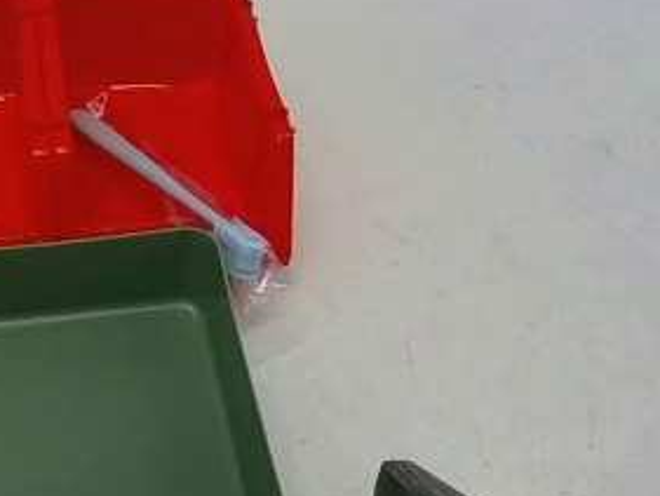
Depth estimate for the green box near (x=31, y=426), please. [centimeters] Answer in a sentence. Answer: Measured from the camera, the green box near (x=31, y=426) is 42.9 cm away.
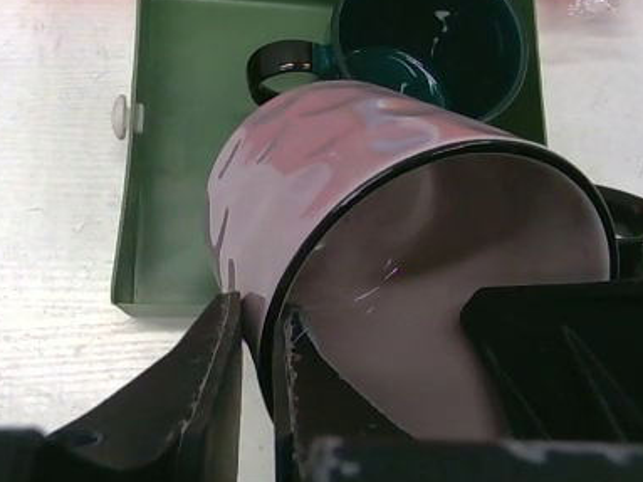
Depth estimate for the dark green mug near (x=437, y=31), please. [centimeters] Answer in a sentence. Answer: Measured from the camera, the dark green mug near (x=437, y=31) is 33.5 cm away.
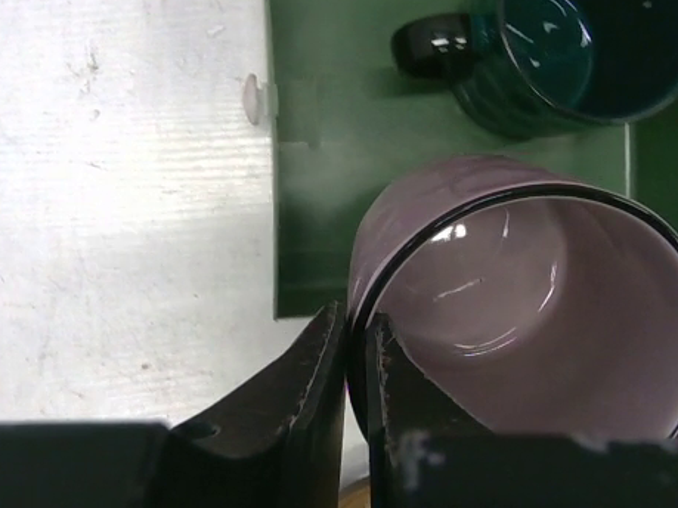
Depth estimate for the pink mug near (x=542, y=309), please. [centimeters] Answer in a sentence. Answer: Measured from the camera, the pink mug near (x=542, y=309) is 19.0 cm away.
